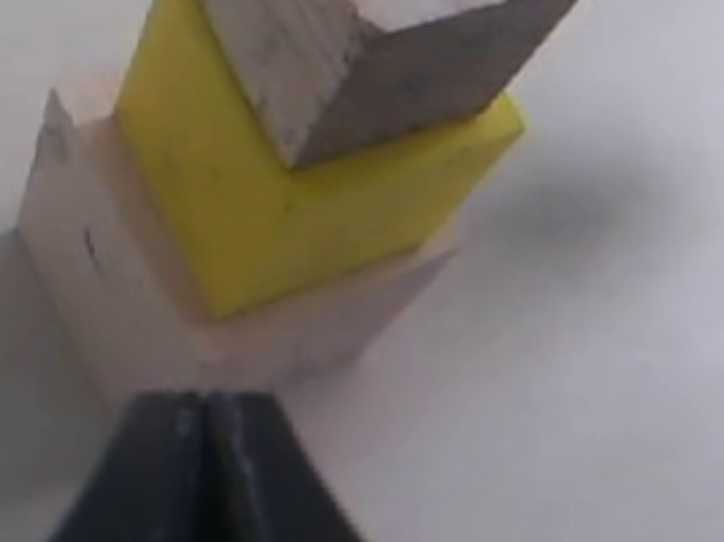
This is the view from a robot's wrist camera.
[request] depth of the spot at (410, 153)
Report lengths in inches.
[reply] I'd estimate 10.7 in.
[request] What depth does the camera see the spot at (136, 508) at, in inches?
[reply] It's about 3.7 in away.
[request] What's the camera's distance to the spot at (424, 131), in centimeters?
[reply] The spot at (424, 131) sits about 27.6 cm away.
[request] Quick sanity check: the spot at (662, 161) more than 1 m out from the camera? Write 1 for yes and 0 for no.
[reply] 0
